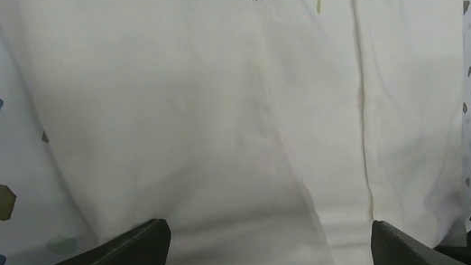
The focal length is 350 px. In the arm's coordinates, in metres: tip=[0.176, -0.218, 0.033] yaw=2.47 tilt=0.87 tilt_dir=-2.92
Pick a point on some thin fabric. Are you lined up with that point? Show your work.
Thin fabric: at (262, 99)
Where the gripper would land if lowered vertically: (232, 209)
Gap right in the image ~ 0.017 m
Gap up in the image ~ 0.053 m
Image right, in the arm's axes = (cos(yaw), sin(yaw)) = (cos(2.47), sin(2.47)) = (-0.783, 0.622)
Image up, in the arm's axes = (-sin(yaw), cos(yaw)) = (-0.622, -0.783)
Move = gap right * image right + gap up * image up = 0.017 * (-0.783, 0.622) + 0.053 * (-0.622, -0.783) = (-0.046, -0.031) m
New position = tip + move = (0.176, -0.218) + (-0.046, -0.031) = (0.130, -0.249) m
Length of the move = sqrt((-0.046)**2 + (-0.031)**2) = 0.055 m
Lined up (within 0.02 m)? 0.055 >= 0.02, so no
